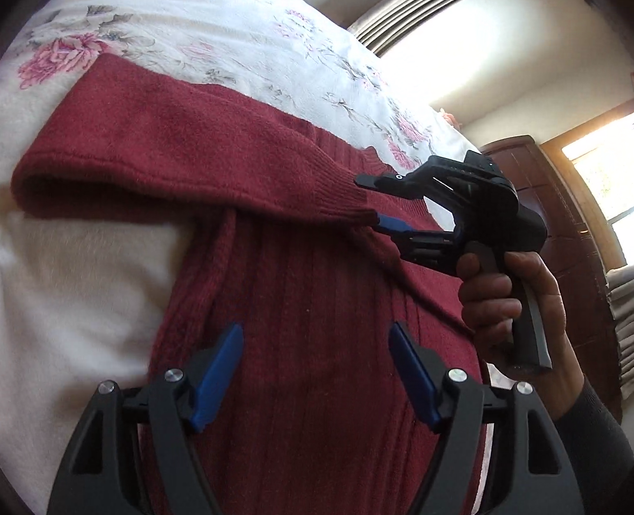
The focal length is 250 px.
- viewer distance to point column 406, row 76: 135 cm
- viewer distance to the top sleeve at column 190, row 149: 13 cm
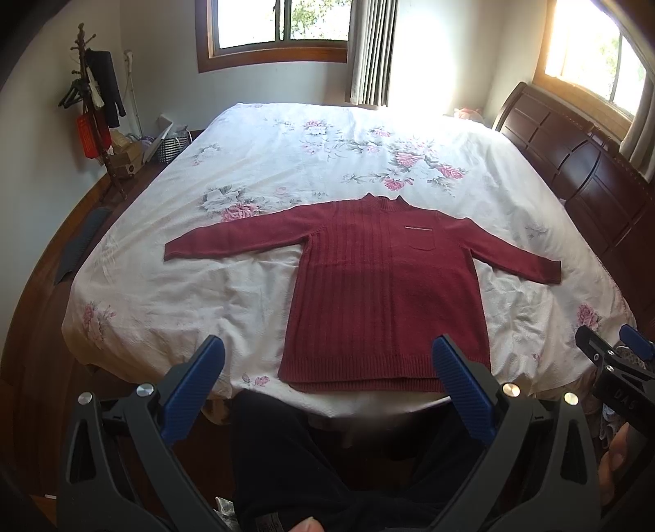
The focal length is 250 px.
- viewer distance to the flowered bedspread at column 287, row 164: 99 cm
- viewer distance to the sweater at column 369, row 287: 59 cm
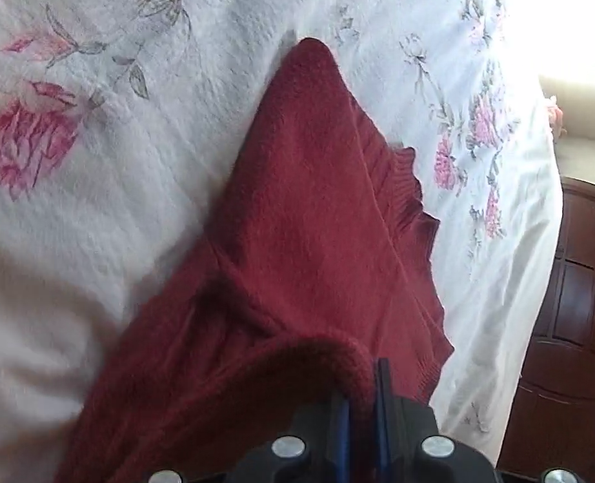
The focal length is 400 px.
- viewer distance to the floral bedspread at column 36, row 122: 12 cm
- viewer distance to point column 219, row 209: 21 cm
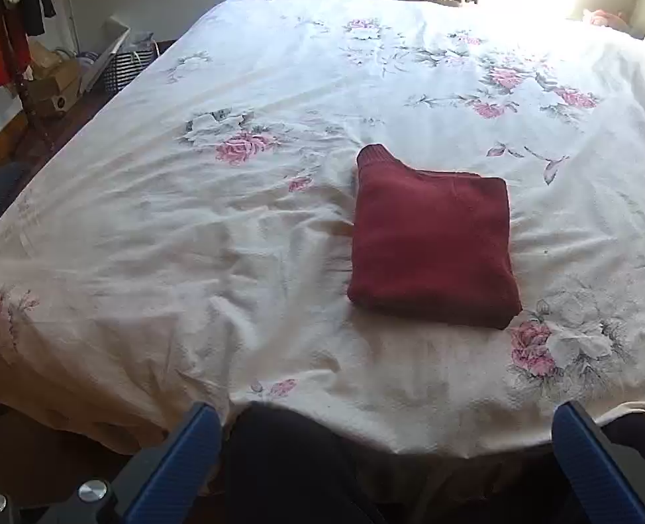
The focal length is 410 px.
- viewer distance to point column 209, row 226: 64 cm
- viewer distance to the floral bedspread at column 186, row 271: 58 cm
